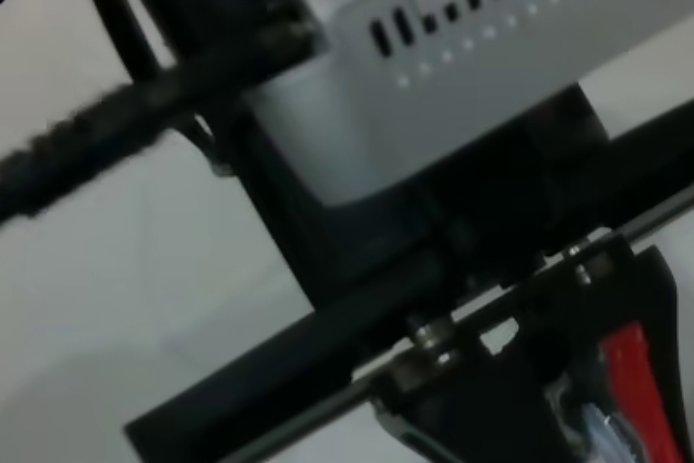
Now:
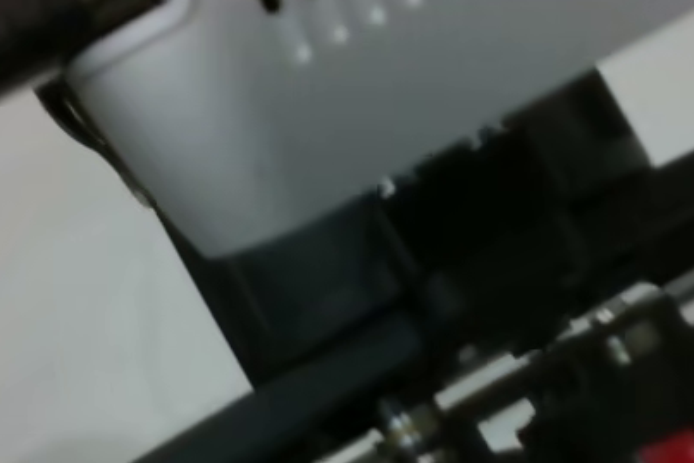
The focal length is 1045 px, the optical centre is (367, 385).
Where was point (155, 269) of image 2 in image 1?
[148, 203]
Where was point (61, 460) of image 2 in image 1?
[68, 391]
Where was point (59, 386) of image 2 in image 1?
[61, 320]
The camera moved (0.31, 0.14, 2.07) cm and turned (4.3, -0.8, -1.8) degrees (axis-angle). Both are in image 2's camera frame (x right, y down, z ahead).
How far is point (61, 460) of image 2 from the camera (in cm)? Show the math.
In image 1: (68, 391)
Lens distortion: small
Corrected for the turn = (68, 391) rotated by (-4.3, 0.8, 1.8) degrees = (82, 460)
Disparity in x = 82 - 61 = 21 px
Pixels from centre = 82 - 367 = -285 px
Depth = (focal length · move right - pixels from centre · move ahead) / disparity = (1045 · 0.31 - (-285) · 2.07) / 21 = (323.95 - (-589.95)) / 21 = 913.9 / 21 = 43.5 cm
